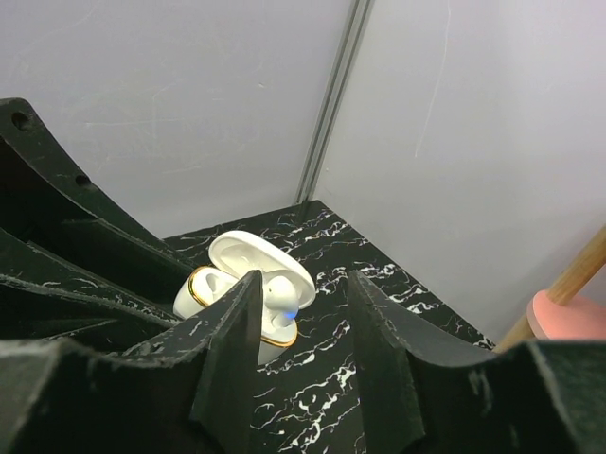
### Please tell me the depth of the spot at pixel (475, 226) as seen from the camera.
0.671 m

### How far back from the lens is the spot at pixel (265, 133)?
0.768 m

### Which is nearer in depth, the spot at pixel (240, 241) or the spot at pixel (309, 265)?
the spot at pixel (240, 241)

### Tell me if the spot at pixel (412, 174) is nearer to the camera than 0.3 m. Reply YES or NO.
NO

